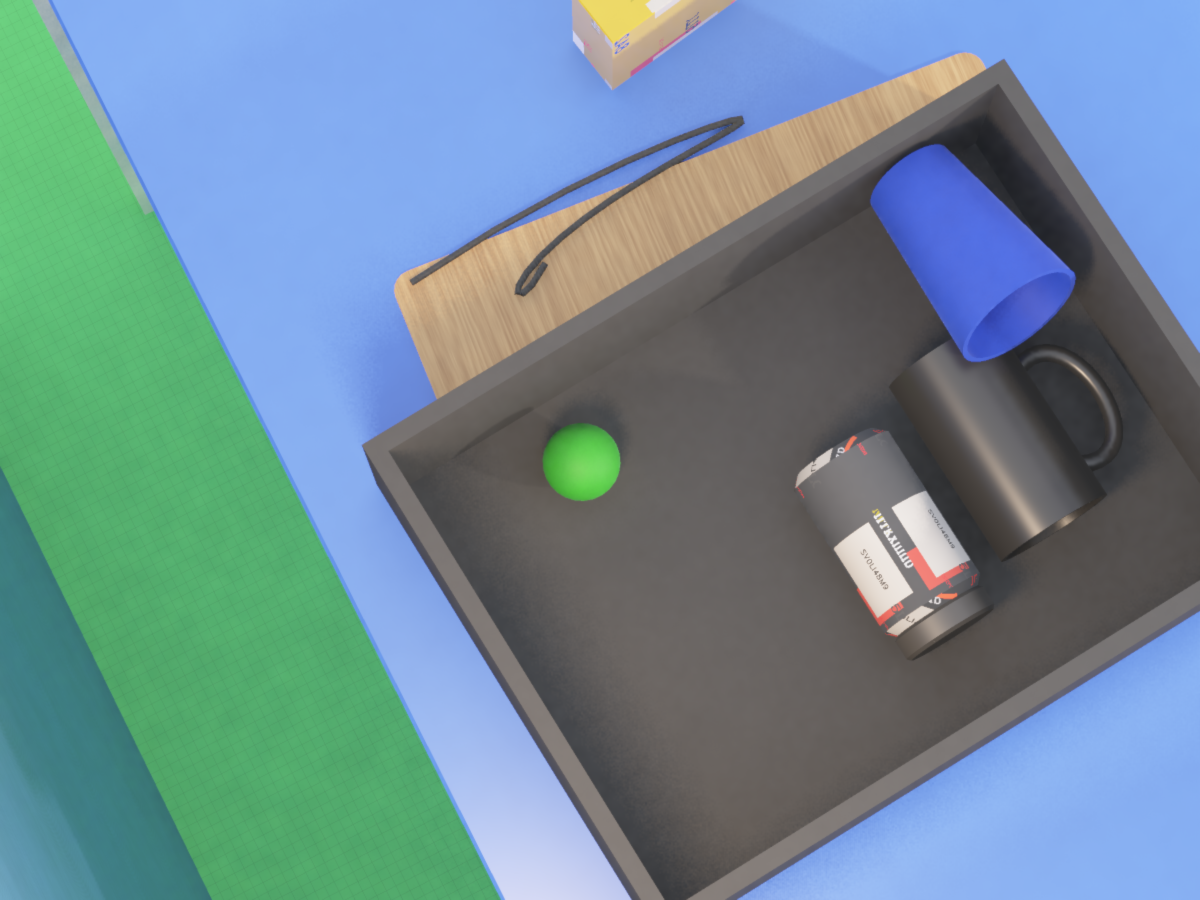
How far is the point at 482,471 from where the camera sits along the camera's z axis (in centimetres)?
191.4

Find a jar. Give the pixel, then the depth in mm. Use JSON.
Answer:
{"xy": [893, 542], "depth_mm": 1844}

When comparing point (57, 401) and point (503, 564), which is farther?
point (57, 401)

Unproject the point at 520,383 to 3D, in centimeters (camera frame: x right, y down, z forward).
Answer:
(-4.2, -3.5, 183.3)

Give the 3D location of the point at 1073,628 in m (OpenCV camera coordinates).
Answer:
(0.261, 0.098, 1.897)

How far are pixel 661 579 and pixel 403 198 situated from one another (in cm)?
26.3

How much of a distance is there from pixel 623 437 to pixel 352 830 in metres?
0.892

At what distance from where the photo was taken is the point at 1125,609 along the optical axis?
1899 mm

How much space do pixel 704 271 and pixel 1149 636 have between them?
11.99 inches

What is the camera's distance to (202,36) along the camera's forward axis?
196.6cm

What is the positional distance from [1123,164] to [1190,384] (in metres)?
0.186

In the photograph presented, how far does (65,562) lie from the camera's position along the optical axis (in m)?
2.768

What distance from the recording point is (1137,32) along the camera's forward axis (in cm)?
196.5

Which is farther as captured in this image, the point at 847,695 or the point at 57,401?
the point at 57,401

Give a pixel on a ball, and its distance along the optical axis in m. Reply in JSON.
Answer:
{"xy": [581, 461], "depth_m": 1.872}

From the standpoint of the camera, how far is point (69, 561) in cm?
276.8

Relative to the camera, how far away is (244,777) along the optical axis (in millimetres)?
2736

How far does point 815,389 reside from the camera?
192.2 cm

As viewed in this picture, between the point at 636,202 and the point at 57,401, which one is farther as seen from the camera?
the point at 57,401
